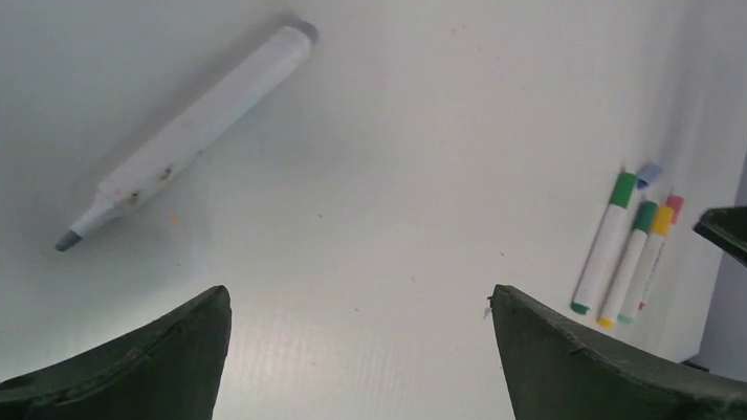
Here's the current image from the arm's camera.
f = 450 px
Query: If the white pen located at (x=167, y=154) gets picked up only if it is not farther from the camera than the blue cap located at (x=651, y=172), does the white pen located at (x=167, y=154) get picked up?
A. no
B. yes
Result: B.
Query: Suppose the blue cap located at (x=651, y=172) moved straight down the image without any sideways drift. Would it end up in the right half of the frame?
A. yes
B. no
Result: A.
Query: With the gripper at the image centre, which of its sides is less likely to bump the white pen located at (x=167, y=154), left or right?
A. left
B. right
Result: B.
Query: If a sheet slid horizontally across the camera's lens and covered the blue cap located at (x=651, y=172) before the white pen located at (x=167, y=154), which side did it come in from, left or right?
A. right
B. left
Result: A.
